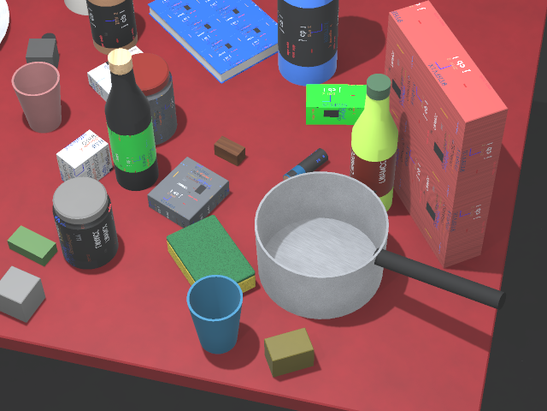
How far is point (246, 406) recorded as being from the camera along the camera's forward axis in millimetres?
2530

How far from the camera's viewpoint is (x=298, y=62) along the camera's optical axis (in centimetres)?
185.9

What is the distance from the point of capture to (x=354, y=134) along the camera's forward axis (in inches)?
64.70

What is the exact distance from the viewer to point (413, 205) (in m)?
1.717

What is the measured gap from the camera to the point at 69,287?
167.4 cm

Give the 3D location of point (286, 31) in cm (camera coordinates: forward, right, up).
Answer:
(182.6, 1.9, 24.9)

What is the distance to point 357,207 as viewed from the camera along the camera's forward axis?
1.691 meters

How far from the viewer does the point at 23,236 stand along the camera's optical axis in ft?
5.592

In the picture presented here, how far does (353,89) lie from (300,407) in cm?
49.6

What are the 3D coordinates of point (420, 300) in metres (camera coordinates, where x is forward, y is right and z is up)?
(1.653, 0.191, -0.123)

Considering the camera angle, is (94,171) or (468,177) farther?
(94,171)

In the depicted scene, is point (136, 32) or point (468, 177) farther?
point (136, 32)

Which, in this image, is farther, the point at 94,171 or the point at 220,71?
the point at 220,71

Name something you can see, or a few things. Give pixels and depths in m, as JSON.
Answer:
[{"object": "sponge", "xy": [209, 253], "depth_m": 1.664}, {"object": "block", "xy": [20, 294], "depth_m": 1.615}]

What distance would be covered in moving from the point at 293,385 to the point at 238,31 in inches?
24.13

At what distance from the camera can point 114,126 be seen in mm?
1676

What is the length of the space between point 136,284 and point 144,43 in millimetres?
451

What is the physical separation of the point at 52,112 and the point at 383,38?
518mm
